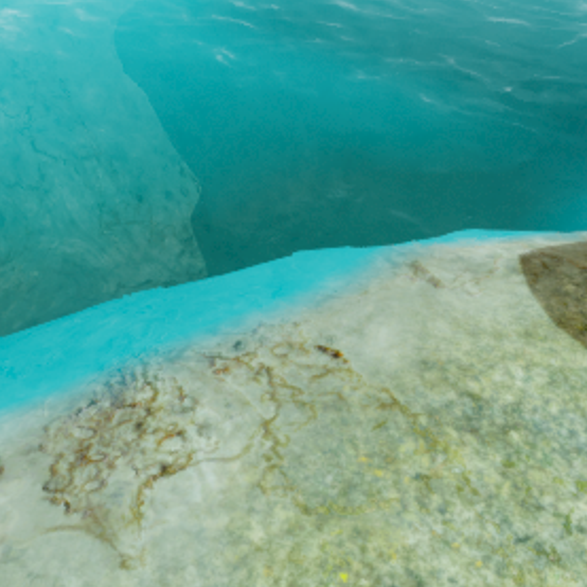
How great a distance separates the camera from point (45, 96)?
14043mm

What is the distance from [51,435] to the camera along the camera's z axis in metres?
5.39

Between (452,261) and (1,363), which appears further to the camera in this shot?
(452,261)

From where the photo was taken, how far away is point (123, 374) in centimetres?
602

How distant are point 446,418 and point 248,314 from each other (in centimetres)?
218

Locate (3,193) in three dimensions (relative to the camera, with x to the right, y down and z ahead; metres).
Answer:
(-5.86, -2.06, 13.43)

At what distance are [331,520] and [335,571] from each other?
34 centimetres

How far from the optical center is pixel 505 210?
16.7 meters

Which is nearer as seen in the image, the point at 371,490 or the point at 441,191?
the point at 371,490

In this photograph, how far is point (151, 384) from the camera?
586 cm

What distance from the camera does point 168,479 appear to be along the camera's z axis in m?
5.02

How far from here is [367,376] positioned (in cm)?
588

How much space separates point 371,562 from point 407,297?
9.22 feet

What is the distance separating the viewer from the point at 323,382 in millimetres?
5816

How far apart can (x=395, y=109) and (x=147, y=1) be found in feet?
22.2

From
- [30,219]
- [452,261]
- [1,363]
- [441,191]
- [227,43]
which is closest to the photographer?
[1,363]

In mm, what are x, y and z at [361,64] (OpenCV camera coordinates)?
(1752, -5962, 16905)

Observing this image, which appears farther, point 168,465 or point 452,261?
point 452,261

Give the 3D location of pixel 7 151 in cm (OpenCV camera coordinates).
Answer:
(-582, -293, 1342)

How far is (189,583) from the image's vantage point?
4.44 m

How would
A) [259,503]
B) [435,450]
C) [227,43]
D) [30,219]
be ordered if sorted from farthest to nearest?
1. [227,43]
2. [30,219]
3. [435,450]
4. [259,503]

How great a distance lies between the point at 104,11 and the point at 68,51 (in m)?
1.59

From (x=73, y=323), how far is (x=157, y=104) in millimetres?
9423
